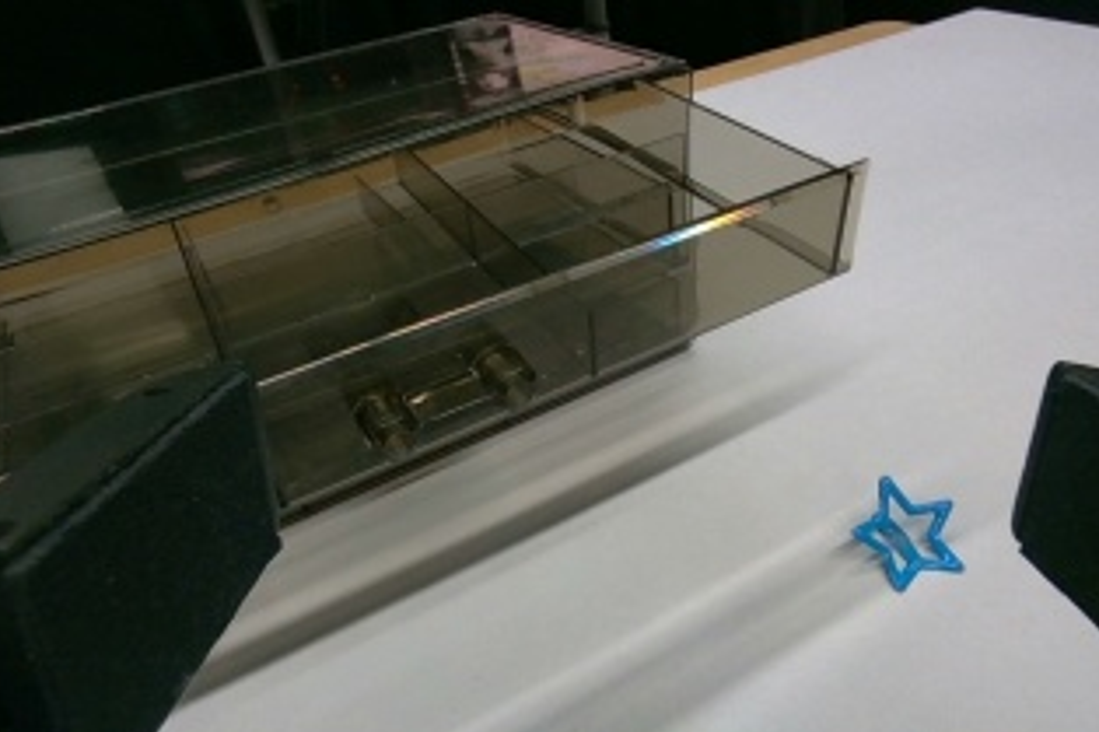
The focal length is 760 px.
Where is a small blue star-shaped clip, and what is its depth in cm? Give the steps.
Position in the image: (880, 534)
Endpoints: (866, 522), (960, 561)
Size in the image = √((960 − 866)² + (561 − 522)²) = 102 px
Actual size ≈ 2.7 cm
Distance from the camera = focal length × actual size ÷ size in the image = 760 × 2.7 ÷ 102 = 20.1 cm
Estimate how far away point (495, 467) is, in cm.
25.8
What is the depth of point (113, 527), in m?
0.061
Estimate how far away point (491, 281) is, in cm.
22.0
